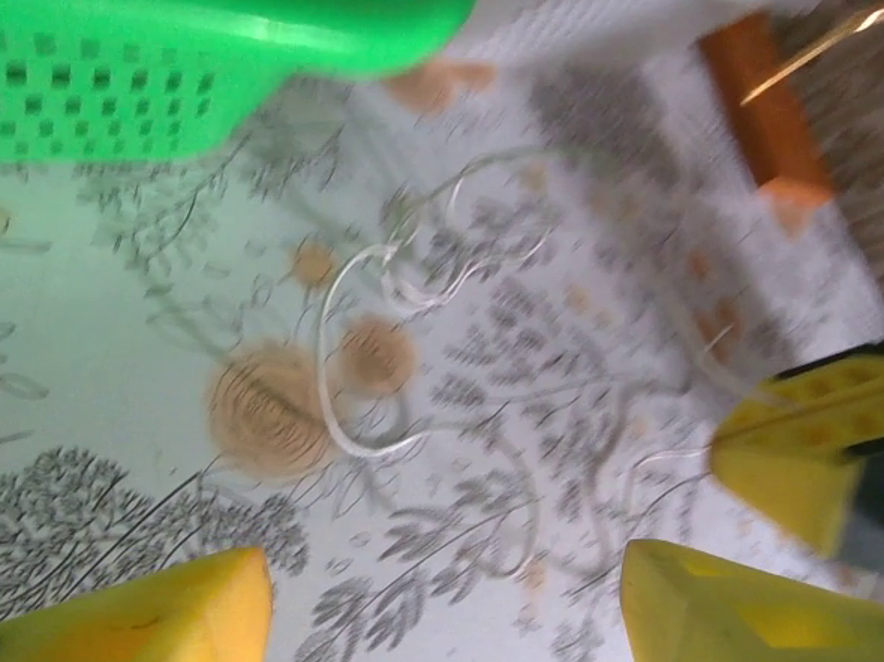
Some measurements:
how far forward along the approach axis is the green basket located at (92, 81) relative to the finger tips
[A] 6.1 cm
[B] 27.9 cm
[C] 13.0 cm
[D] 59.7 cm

A

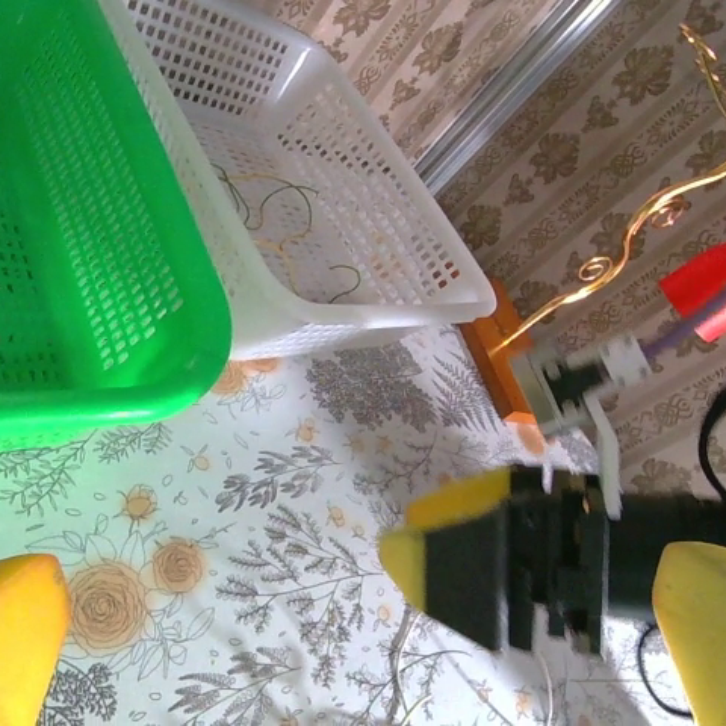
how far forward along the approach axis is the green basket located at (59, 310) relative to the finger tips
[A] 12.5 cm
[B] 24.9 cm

B

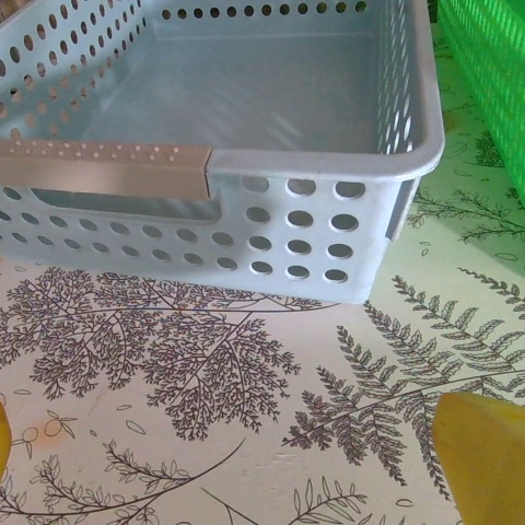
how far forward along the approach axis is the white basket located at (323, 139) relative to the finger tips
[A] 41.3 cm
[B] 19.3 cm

B

